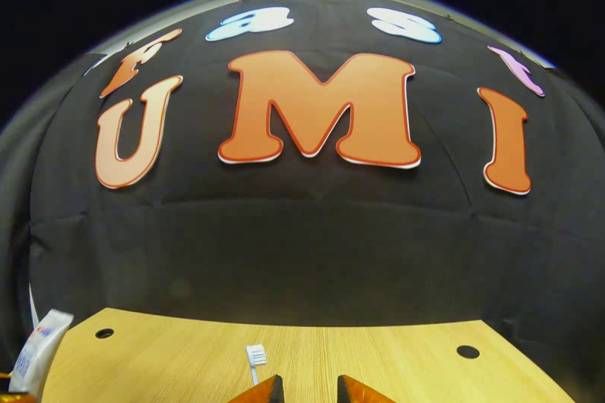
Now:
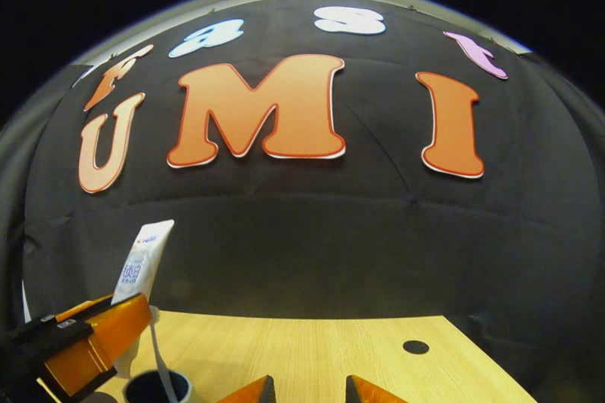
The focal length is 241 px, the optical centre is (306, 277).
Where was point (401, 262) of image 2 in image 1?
[455, 272]
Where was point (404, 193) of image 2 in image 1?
[465, 207]
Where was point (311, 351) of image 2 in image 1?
[380, 361]
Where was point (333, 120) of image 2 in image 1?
[409, 128]
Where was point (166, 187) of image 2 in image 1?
[213, 185]
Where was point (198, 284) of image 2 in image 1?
[248, 292]
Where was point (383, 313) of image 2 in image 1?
[432, 319]
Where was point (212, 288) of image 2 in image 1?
[265, 296]
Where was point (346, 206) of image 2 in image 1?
[415, 217]
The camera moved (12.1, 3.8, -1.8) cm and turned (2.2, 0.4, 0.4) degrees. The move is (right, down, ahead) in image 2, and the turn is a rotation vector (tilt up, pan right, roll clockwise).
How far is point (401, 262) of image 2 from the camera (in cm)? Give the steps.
Same point in image 1: (455, 272)
Lens distortion: too large to triangulate
Depth ≈ 46.6 cm
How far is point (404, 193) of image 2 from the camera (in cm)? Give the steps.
Same point in image 1: (465, 207)
Lens distortion: too large to triangulate
Depth ≈ 40.4 cm
